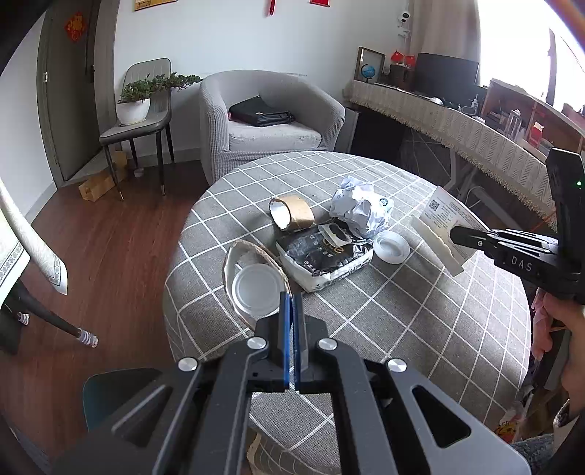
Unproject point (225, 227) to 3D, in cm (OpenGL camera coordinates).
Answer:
(-6.5, 1.4, -21.8)

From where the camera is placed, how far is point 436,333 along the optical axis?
152mm

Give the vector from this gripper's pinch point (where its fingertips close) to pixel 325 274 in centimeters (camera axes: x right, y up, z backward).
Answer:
(2.7, 1.1, -3.5)

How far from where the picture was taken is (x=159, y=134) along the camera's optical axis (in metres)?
0.945

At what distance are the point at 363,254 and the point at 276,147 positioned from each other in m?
0.938

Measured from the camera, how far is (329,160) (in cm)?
38.3

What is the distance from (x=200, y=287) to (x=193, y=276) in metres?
0.014

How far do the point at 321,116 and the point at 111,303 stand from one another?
4.245 ft

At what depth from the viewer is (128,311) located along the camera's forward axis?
0.620 metres

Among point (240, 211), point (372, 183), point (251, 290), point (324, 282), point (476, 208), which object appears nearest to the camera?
point (251, 290)

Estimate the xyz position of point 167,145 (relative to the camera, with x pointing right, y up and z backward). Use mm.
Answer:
(-885, 697, -1329)

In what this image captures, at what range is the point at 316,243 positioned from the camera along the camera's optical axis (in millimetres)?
188

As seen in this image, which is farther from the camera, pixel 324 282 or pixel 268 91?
pixel 268 91

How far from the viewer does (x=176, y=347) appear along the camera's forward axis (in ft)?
0.612

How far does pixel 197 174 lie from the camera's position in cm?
134.3

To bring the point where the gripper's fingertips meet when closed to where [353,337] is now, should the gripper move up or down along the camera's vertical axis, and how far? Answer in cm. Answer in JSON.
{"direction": "down", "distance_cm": 3.4}

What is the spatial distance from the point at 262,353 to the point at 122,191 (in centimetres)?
158.0

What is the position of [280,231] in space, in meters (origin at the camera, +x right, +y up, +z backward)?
(-0.010, 0.011, -0.224)

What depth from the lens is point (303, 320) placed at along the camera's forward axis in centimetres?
9.4

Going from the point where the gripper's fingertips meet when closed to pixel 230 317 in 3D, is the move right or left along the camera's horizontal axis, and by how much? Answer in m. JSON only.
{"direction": "left", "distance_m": 0.042}

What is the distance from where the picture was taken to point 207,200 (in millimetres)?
248

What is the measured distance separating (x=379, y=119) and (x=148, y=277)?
166.4 cm

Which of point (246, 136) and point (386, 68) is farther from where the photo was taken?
point (386, 68)

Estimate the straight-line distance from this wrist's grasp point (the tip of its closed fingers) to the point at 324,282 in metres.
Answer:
0.044

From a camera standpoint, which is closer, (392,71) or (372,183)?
(372,183)

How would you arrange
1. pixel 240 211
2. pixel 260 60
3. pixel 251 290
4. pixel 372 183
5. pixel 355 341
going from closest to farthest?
pixel 251 290 < pixel 355 341 < pixel 240 211 < pixel 372 183 < pixel 260 60

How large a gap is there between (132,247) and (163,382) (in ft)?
3.379
